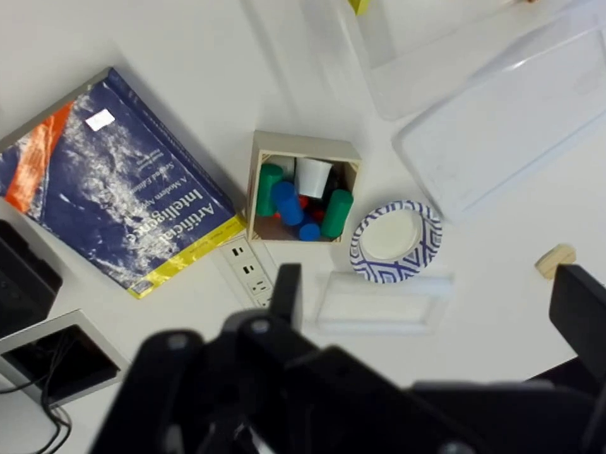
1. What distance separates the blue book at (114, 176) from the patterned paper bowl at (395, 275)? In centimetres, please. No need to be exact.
~45 centimetres.
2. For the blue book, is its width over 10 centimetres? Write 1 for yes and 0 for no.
1
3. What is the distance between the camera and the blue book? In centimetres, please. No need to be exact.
~54 centimetres.
